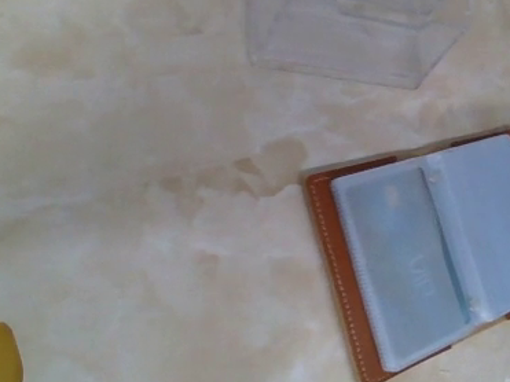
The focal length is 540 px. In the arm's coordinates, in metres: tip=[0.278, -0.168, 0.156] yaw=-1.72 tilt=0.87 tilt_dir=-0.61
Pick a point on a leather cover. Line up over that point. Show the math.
Leather cover: at (318, 193)
Spot straight below the gripper: (121, 335)
Error right in the image ≈ 0.086 m
Error up in the image ≈ 0.066 m
Image right, in the arm's axes = (cos(yaw), sin(yaw)) = (cos(-1.72), sin(-1.72)) = (-0.149, -0.989)
Image up, in the arm's axes = (-sin(yaw), cos(yaw)) = (0.989, -0.149)
Move = error right × image right + error up × image up = 0.086 × (-0.149, -0.989) + 0.066 × (0.989, -0.149) = (0.052, -0.095) m
New position = tip + move = (0.278, -0.168) + (0.052, -0.095) = (0.330, -0.263) m
Length of the move = √(0.052² + (-0.095)²) = 0.108 m
Lined up to begin with (within 0.02 m)? 0.108 ≥ 0.02, so no
